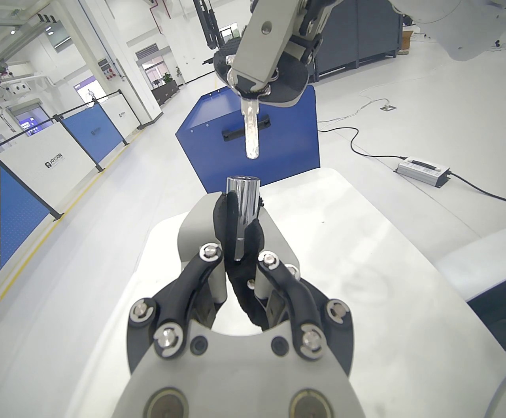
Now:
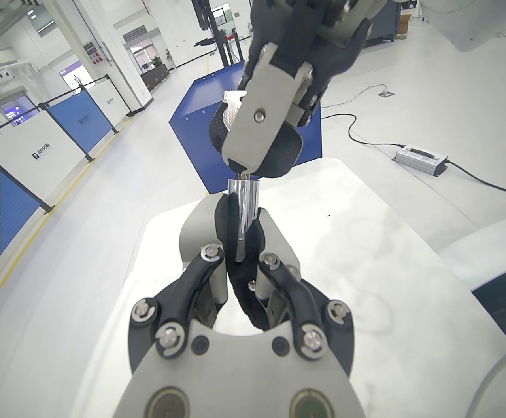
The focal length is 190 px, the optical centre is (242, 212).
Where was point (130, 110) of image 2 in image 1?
[140, 123]
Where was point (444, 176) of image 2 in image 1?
[447, 187]
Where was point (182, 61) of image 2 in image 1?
[191, 78]
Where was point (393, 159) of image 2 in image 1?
[394, 170]
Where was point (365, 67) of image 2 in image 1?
[368, 82]
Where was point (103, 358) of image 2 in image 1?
[103, 353]
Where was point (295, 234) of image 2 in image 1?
[290, 239]
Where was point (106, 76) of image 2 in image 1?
[118, 91]
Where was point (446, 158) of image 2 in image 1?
[448, 169]
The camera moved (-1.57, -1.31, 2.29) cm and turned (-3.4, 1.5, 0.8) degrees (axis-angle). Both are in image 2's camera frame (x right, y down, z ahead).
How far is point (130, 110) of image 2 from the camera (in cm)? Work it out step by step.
Match in image 1: (140, 123)
Lens distortion: small
With the camera's turn undone = (140, 123) rotated by (3.4, -1.5, -0.8) degrees = (129, 109)
Disparity in x = 129 - 130 = -1 px, too small to triangulate
Estimated depth ≈ 529.9 cm
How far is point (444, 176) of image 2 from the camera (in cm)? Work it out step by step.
Match in image 1: (447, 187)
Lens distortion: too large to triangulate
Estimated depth ≈ 105.3 cm
